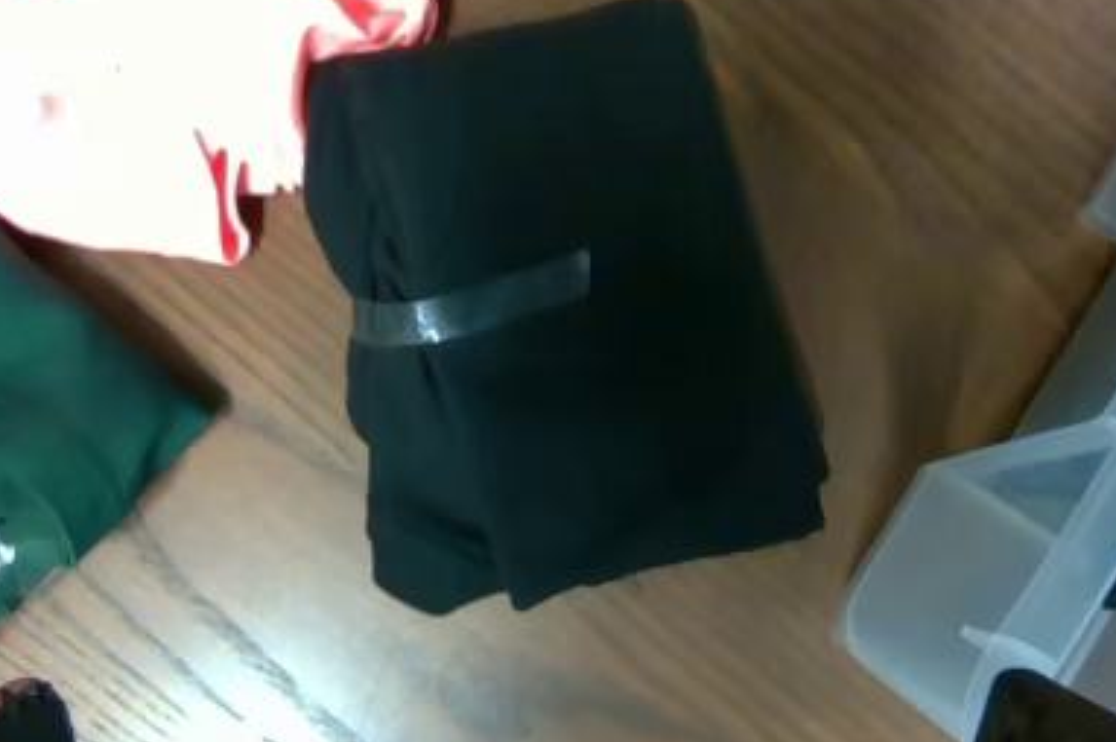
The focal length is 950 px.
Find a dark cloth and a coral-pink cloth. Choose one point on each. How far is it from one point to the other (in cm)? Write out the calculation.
Dark cloth: pixel (591, 433), depth ≈ 27.1 cm
Coral-pink cloth: pixel (124, 56), depth ≈ 29.4 cm
Difference across the image ≈ 18.4 cm
Depth difference = 29.4 − 27.1 = 2.3 cm
Distance = √(difference across the image² + depth difference²) = √(18.4² + 2.3²) = 18.5 cm
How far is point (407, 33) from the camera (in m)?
0.298
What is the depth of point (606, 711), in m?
0.309
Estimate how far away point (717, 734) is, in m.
0.310
